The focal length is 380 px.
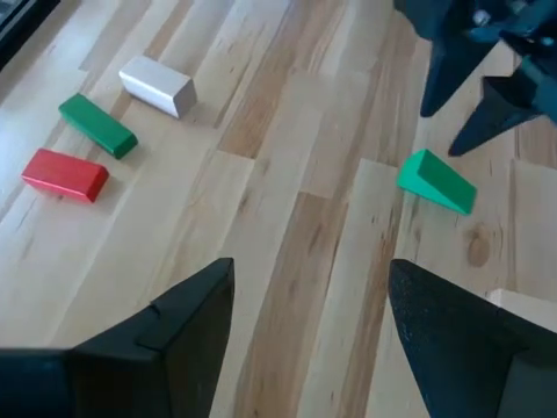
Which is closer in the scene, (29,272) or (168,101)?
(29,272)

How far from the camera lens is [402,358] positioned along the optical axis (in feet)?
0.867

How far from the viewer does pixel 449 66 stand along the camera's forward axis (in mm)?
269

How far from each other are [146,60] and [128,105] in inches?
1.79

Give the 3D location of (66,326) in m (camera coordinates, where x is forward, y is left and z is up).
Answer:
(0.270, 0.153, -0.085)

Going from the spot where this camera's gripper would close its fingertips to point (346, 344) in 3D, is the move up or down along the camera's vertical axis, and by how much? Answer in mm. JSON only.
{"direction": "down", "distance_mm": 77}

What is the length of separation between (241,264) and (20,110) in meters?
0.262

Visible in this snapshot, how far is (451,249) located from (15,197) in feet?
1.191

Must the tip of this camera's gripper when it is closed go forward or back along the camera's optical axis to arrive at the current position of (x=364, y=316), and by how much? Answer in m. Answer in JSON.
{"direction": "forward", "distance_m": 0.167}

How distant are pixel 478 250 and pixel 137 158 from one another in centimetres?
29.9

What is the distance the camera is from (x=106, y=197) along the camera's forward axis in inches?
12.45

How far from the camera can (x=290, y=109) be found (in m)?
0.362

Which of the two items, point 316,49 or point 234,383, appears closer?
point 234,383

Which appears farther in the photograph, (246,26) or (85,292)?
(246,26)

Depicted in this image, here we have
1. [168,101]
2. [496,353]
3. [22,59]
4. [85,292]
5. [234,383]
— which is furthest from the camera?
[22,59]

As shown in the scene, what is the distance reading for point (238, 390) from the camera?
0.832 ft

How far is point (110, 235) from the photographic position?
0.991 feet

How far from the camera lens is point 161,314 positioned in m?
0.070

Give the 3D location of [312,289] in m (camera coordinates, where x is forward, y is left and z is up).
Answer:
(0.285, -0.026, -0.061)

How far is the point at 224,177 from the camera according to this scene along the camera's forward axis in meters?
0.328

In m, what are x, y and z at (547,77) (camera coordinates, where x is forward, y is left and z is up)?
(0.180, -0.131, 0.064)

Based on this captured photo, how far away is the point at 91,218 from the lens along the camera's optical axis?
30.8 cm

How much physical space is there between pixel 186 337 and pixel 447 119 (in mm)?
362

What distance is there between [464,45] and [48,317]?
1.164 ft

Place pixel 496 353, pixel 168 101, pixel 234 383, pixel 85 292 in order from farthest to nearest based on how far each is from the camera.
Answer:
pixel 168 101 > pixel 85 292 > pixel 234 383 > pixel 496 353

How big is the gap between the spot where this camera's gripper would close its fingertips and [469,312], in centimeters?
4.5

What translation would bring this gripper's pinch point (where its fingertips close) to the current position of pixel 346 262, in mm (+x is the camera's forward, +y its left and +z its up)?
(186, -42, -22)
